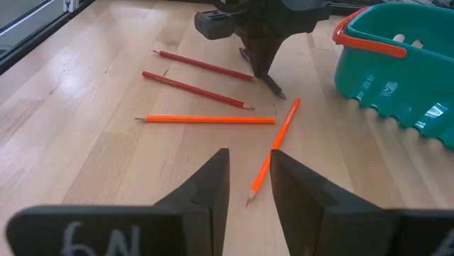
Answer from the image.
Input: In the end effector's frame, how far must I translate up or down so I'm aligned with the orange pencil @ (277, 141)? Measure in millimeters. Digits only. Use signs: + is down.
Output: 55
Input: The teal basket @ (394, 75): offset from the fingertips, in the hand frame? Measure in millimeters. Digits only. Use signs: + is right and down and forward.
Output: [178, -19, 168]
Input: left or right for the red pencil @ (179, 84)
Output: left
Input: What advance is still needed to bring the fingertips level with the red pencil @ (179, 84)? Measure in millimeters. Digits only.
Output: 234
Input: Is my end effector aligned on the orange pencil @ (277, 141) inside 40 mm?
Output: Nope.
